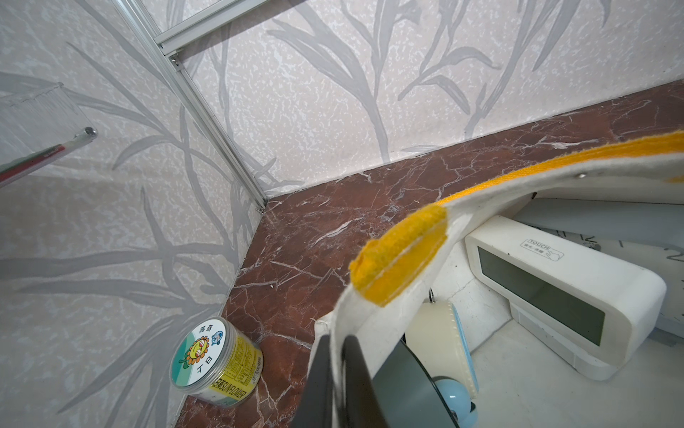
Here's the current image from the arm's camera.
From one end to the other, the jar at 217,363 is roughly 112 mm.
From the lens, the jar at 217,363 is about 285 mm away.
